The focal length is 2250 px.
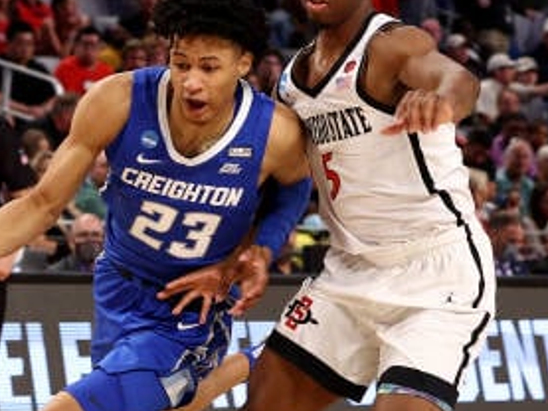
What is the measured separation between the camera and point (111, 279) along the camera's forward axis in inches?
295

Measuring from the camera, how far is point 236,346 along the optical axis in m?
13.9

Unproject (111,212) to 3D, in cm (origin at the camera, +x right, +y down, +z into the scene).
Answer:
(-54, 2, 750)

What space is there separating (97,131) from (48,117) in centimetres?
1058

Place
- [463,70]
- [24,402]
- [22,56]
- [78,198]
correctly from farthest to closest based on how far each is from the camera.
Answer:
1. [22,56]
2. [78,198]
3. [24,402]
4. [463,70]

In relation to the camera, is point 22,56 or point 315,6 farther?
point 22,56

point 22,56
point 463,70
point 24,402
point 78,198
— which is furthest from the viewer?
point 22,56

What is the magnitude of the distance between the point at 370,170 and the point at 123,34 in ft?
44.9

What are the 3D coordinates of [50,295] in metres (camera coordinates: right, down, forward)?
(-1.33, 0.53, 13.33)

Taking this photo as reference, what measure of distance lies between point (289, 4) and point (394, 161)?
15.8m

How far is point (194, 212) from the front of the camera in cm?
730

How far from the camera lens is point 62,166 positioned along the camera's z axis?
7200 millimetres

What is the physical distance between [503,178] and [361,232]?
43.6 feet

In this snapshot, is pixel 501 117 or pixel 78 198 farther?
pixel 501 117

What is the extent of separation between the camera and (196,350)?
7400 mm

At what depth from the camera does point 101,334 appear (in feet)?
24.8

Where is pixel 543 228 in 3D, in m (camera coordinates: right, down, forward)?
(2.31, 0.20, 19.52)

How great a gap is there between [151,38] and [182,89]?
13341 mm

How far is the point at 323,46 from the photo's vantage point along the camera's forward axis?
297 inches

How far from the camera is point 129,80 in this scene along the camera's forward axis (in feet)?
24.2

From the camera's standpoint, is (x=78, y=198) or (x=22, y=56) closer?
(x=78, y=198)

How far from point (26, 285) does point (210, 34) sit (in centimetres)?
630

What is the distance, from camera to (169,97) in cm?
734
